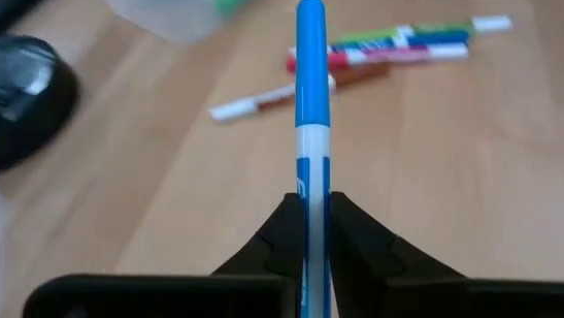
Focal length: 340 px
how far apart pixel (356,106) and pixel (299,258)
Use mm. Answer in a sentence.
The actual distance between pixel (356,106) and pixel (299,258) is close to 203 mm.
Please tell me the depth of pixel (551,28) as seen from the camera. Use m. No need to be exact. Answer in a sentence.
The camera sees pixel (551,28) at a depth of 0.28 m.
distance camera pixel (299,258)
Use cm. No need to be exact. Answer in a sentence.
Measured from the camera, pixel (299,258) is 7 cm away.
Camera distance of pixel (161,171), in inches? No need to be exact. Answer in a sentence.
Pixel (161,171) lies at roughly 9 in from the camera.
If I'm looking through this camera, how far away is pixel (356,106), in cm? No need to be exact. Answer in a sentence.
Pixel (356,106) has a depth from the camera of 26 cm.
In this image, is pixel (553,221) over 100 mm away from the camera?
yes
